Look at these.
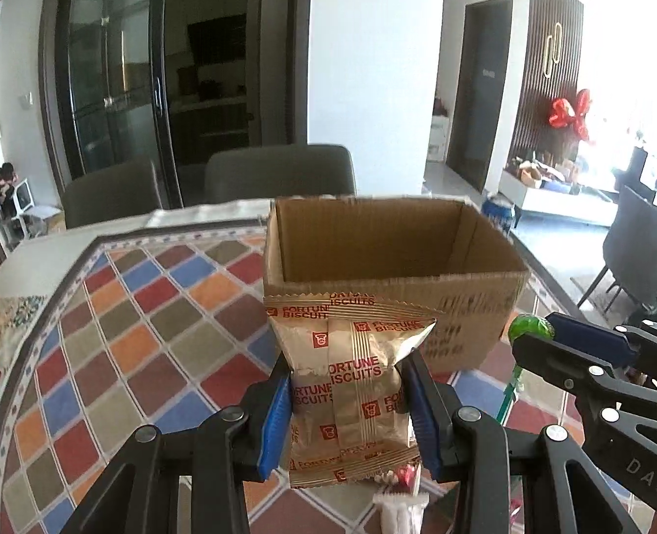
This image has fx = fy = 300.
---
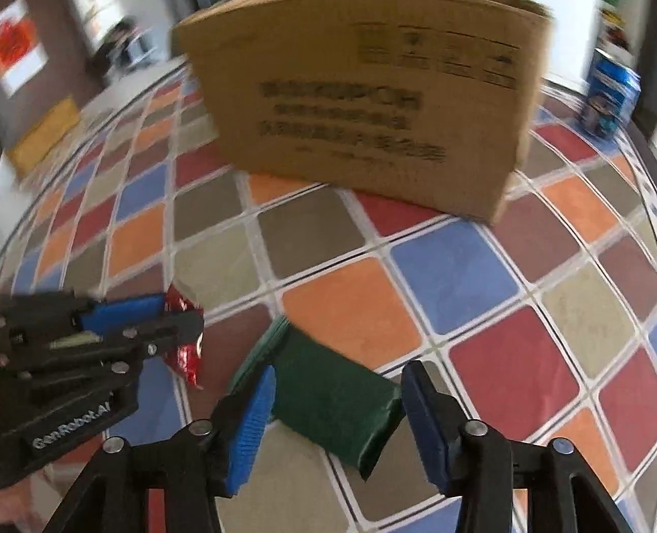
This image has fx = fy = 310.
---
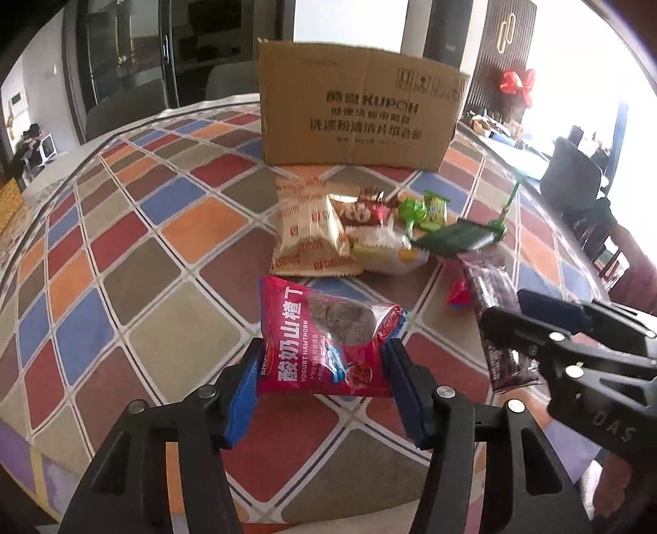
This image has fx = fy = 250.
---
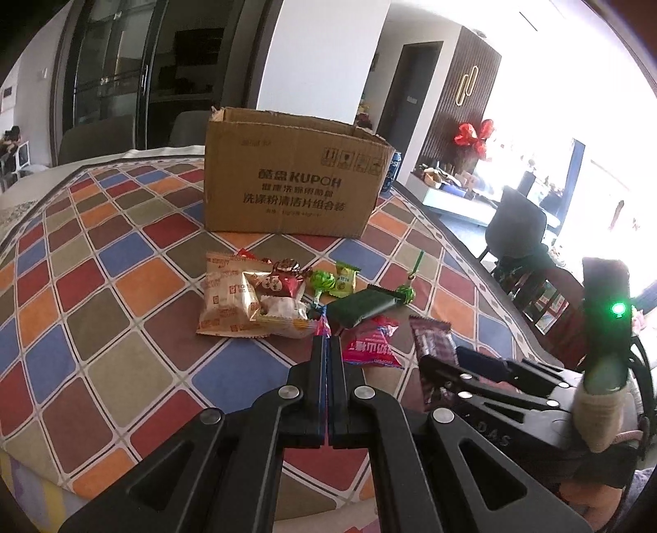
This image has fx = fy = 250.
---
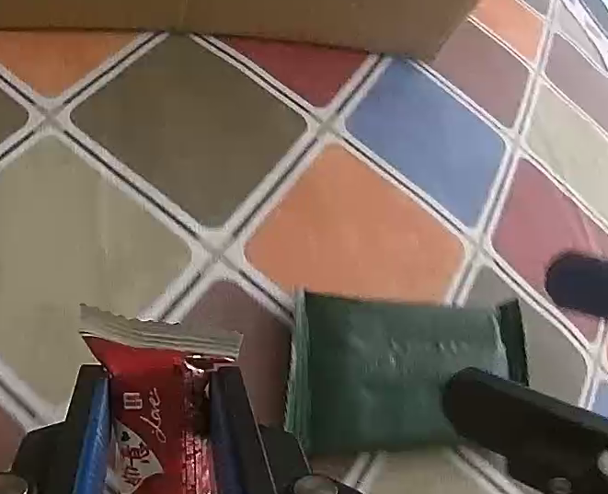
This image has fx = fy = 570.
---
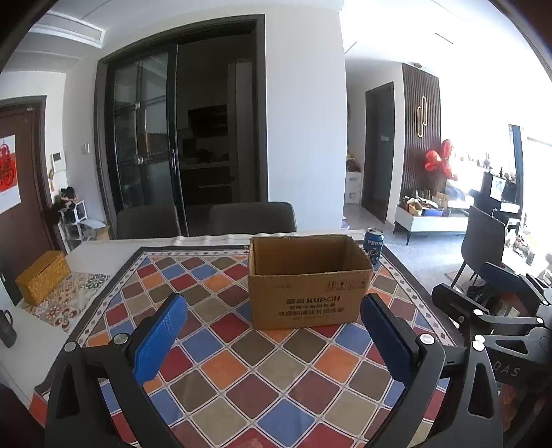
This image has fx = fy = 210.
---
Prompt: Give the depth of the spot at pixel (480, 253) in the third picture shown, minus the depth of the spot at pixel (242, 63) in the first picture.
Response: -99.9 in.

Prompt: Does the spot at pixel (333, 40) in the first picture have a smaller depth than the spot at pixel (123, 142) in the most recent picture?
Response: Yep.

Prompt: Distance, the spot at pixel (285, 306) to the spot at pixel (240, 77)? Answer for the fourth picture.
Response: 62.8 in.

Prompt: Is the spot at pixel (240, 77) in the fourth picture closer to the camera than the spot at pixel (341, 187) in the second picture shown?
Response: Nope.

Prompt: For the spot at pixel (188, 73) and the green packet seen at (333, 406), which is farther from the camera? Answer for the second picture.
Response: The spot at pixel (188, 73).

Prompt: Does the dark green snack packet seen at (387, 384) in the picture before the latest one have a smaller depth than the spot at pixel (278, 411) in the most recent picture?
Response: Yep.

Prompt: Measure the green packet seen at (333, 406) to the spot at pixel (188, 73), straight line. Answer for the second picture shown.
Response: 28.1 in.

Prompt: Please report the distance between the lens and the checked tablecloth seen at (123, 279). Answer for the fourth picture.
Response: 8.5 in.

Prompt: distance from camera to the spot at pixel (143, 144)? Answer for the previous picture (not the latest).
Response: 7.2 in.

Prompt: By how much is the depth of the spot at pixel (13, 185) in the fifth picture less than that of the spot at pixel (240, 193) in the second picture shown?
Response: 3.7 in.

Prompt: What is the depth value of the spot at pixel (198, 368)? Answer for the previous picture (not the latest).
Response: 4.5 in.

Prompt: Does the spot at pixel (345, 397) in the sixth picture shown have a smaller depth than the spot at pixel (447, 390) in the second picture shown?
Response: Nope.

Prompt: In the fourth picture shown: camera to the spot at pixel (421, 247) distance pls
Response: 16.3 in.

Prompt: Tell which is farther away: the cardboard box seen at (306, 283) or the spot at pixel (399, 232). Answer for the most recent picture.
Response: The spot at pixel (399, 232).

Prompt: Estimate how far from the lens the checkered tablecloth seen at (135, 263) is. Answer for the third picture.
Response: 6.9 in.

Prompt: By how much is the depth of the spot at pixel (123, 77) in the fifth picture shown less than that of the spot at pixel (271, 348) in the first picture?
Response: 6.0 in.

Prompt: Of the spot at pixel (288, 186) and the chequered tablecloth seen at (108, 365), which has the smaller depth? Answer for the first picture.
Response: The chequered tablecloth seen at (108, 365).

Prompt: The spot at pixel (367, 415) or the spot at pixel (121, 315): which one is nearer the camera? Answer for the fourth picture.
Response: The spot at pixel (367, 415).

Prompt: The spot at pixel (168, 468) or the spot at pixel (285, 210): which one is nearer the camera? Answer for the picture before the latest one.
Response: The spot at pixel (168, 468).

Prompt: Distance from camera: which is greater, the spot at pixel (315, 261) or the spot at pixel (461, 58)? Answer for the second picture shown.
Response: The spot at pixel (315, 261).

